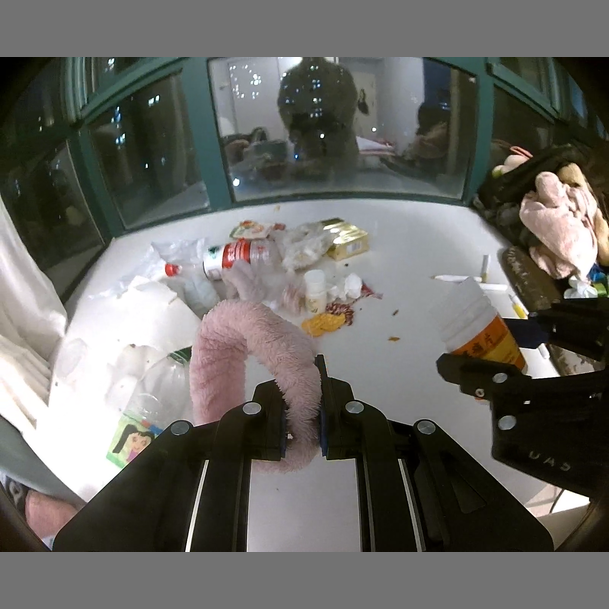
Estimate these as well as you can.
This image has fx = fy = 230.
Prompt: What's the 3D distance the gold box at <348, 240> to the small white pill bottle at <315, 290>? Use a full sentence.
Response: A string stretched from the gold box at <348, 240> to the small white pill bottle at <315, 290> would measure 16.0 centimeters.

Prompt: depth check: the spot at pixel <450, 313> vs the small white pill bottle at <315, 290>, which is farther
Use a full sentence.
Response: Comparing the small white pill bottle at <315, 290> and the spot at pixel <450, 313>, the more distant object is the small white pill bottle at <315, 290>.

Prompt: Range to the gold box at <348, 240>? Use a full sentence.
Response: Along the camera's viewing axis, the gold box at <348, 240> is 41.7 centimeters out.

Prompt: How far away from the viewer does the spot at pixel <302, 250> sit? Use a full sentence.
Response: The depth at the spot at pixel <302, 250> is 38.3 centimeters.

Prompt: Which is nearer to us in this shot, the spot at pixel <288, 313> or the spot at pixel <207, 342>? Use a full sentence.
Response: Weighing the spot at pixel <288, 313> against the spot at pixel <207, 342> for camera distance, the nearer is the spot at pixel <207, 342>.

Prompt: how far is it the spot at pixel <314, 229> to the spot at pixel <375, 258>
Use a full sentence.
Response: From the spot at pixel <314, 229> to the spot at pixel <375, 258> it is 13.0 centimeters.

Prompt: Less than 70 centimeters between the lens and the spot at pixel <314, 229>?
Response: yes

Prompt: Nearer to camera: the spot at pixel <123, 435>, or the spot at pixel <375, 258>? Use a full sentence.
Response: In this photo, of the spot at pixel <123, 435> and the spot at pixel <375, 258>, the one closer to the camera is the spot at pixel <123, 435>.

